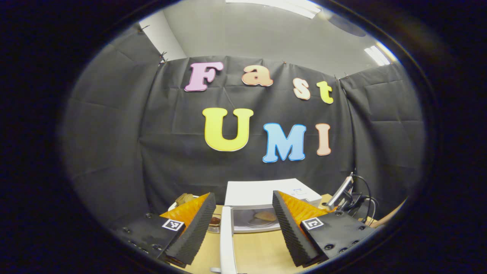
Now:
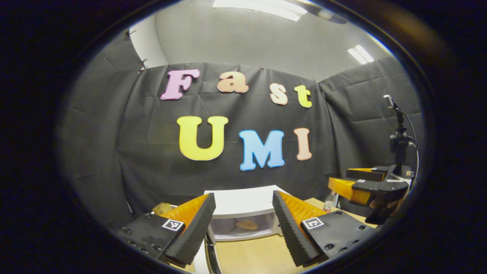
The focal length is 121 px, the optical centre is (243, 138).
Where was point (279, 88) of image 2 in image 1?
[302, 83]
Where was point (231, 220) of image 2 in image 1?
[250, 211]
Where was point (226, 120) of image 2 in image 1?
[251, 112]
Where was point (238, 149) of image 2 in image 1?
[262, 141]
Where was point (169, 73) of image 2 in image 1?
[192, 65]
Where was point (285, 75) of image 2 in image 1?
[307, 71]
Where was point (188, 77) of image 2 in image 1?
[212, 70]
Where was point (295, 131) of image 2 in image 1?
[317, 126]
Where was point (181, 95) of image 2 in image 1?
[205, 87]
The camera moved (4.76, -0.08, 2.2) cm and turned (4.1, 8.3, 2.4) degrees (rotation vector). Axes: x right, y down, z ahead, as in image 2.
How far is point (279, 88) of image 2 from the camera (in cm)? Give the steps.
In image 1: (302, 83)
Lens distortion: too large to triangulate
Estimated depth ~ 105.2 cm
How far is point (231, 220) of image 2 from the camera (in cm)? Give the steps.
In image 1: (250, 211)
Lens distortion: too large to triangulate
Estimated depth ~ 53.1 cm
